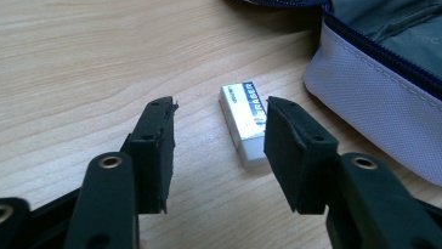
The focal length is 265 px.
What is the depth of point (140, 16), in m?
0.19
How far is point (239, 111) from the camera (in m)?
0.13
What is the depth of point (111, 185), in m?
0.06
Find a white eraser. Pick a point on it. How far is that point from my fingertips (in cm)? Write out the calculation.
Where the fingertips would meet: pixel (217, 120), depth: about 11.4 cm
White eraser: pixel (245, 120), depth: about 12.7 cm
Ahead = object depth - fingertip depth = 12.7 - 11.4 = 1.3 cm
Right of the fingertips: about 1.5 cm
Down from the fingertips: about 0.1 cm
Distance = sqrt(ahead^2 + right^2 + down^2) = sqrt(1.3^2 + 1.5^2 + 0.1^2) = 2.0 cm
